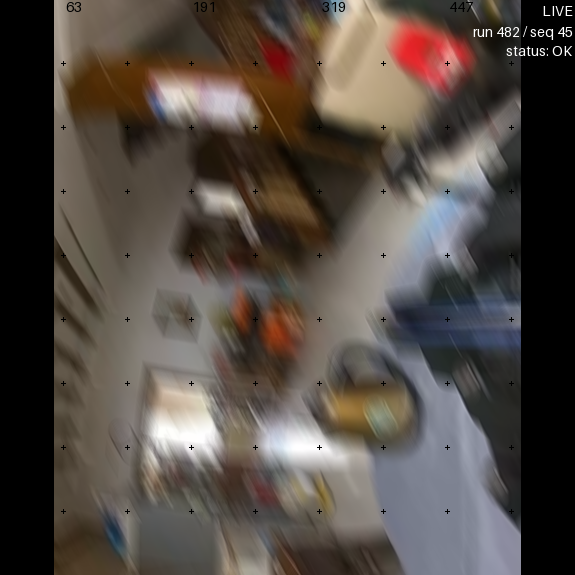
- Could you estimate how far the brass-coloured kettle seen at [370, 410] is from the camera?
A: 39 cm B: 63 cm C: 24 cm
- B
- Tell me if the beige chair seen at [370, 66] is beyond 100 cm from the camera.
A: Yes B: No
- A
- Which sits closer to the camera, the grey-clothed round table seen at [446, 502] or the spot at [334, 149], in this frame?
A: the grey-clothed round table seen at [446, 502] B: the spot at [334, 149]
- A
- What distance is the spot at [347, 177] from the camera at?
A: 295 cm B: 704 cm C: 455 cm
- A
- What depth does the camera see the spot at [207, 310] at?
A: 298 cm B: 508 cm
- B
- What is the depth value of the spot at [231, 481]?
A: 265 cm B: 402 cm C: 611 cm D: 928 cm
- B
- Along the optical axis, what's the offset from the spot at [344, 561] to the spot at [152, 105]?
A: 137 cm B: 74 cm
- A
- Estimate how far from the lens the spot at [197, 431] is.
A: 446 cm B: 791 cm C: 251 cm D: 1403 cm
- A
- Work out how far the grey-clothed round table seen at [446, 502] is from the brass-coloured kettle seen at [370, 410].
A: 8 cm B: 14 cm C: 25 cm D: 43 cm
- C
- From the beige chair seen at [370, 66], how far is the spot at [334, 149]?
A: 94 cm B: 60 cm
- A
